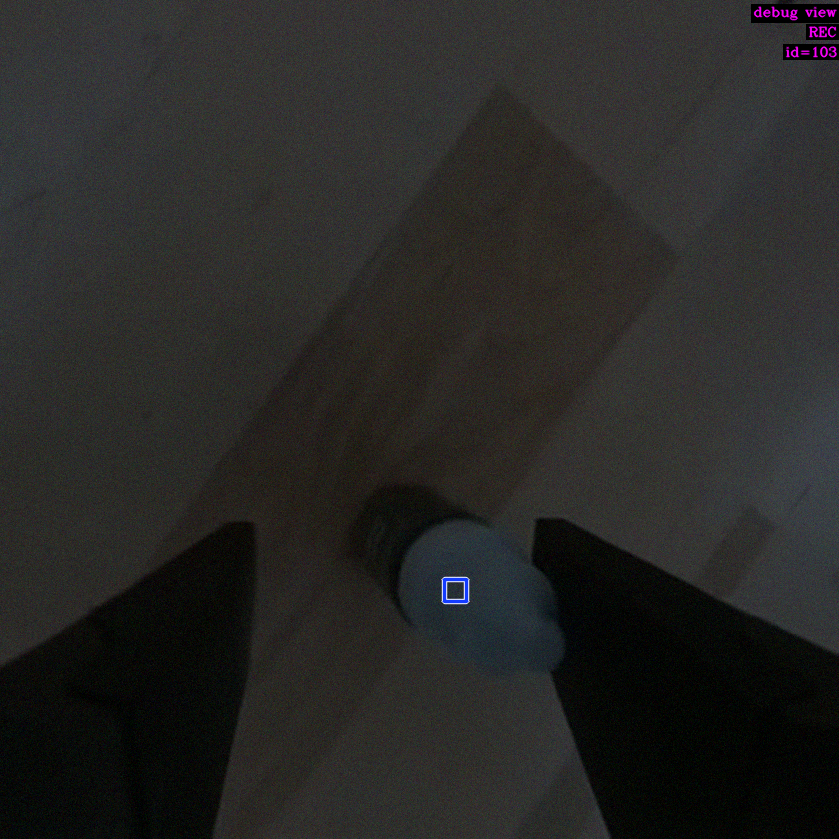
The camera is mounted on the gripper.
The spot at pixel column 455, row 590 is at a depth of 4 inches.
